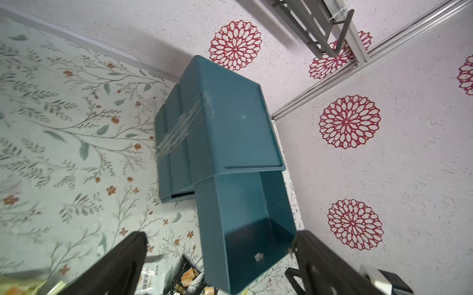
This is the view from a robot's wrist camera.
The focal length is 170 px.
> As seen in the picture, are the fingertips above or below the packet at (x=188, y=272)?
Above.
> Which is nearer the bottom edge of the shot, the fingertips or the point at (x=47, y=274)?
The point at (x=47, y=274).
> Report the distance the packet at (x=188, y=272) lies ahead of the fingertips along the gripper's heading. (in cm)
Around 14.0 centimeters.
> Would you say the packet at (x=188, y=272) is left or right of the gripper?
Left.
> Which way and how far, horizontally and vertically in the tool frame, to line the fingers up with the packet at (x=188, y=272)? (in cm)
Left 7.9 centimeters; down 30.2 centimeters.
